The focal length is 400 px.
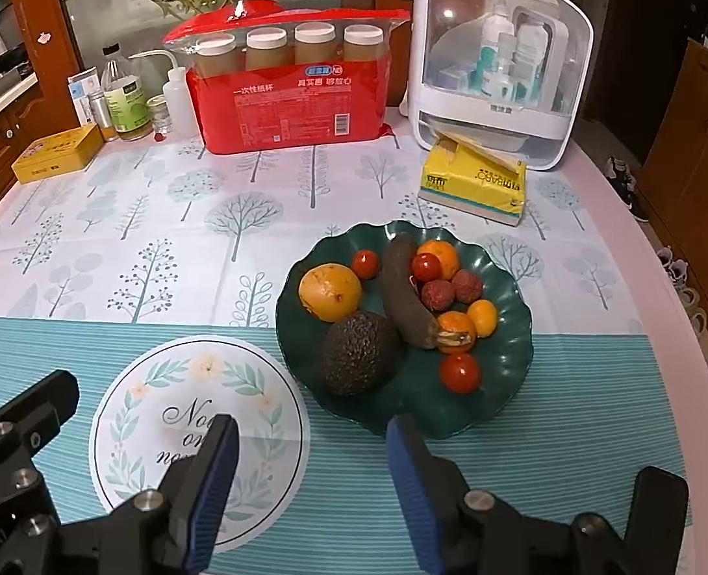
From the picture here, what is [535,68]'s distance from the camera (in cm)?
51.2

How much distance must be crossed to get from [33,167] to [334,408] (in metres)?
0.722

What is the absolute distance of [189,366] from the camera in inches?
13.31

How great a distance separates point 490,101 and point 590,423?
419mm

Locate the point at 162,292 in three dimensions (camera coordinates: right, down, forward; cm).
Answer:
(-20.6, 0.3, 39.4)

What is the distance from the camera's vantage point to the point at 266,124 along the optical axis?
21.19 inches

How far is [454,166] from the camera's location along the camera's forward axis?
46.3 cm

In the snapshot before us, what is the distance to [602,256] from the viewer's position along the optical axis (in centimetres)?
45.9

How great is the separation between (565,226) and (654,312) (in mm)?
171

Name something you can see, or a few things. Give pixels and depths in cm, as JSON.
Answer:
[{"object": "dark green scalloped plate", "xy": [506, 358], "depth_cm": 33.4}, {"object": "dark brown banana", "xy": [405, 293], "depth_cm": 35.0}, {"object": "dark avocado", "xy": [360, 353], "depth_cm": 29.5}, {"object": "yellow tin", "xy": [58, 153], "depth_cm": 54.3}, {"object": "yellow tissue pack", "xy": [473, 182], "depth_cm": 45.8}]

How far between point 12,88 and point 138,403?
1.826 m

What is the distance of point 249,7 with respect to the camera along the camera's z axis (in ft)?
1.403

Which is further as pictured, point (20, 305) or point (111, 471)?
point (20, 305)

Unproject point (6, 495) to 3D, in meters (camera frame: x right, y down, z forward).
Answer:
(-0.080, 0.047, 0.056)

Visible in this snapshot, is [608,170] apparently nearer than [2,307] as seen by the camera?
No

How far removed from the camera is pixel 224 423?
10.6 cm

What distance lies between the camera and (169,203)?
497 millimetres

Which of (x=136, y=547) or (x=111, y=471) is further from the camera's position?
(x=111, y=471)
